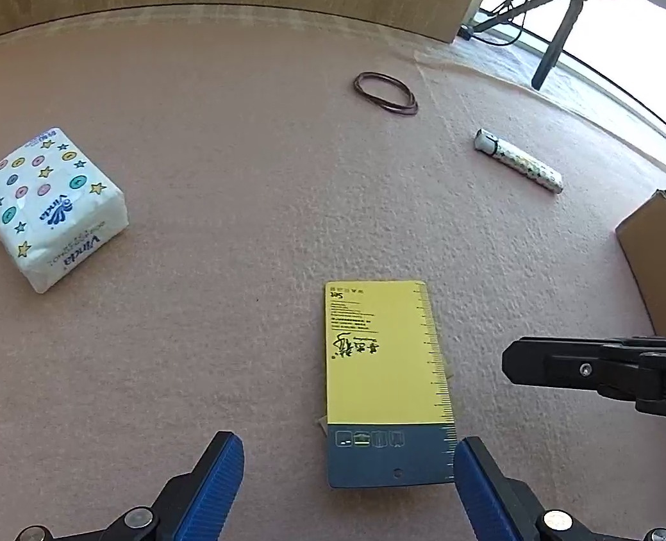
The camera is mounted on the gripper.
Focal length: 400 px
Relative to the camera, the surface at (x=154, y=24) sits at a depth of 281 mm.
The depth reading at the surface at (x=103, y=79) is 225 mm.
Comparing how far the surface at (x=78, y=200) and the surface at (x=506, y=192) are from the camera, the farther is the surface at (x=506, y=192).
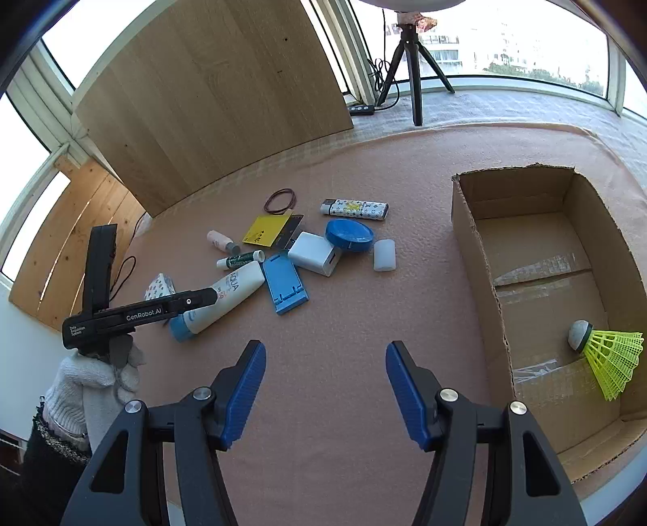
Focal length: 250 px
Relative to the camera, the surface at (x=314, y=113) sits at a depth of 370 mm.
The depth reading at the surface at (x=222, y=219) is 386 mm.
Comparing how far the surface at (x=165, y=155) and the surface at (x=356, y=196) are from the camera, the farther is the surface at (x=165, y=155).
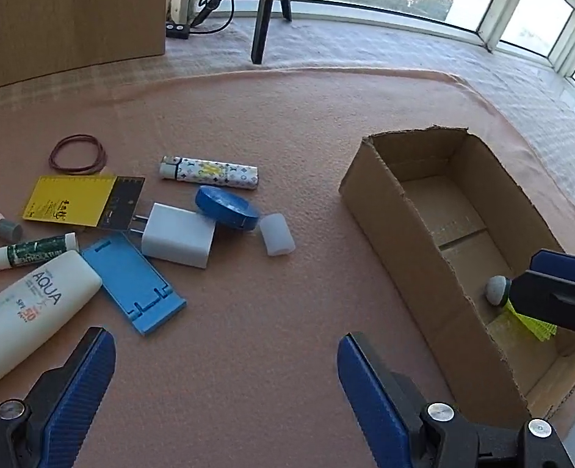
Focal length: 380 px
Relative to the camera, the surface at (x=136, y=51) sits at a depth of 391 mm.
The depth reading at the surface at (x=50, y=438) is 57 mm.
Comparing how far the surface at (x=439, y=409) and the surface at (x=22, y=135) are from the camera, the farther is the surface at (x=22, y=135).
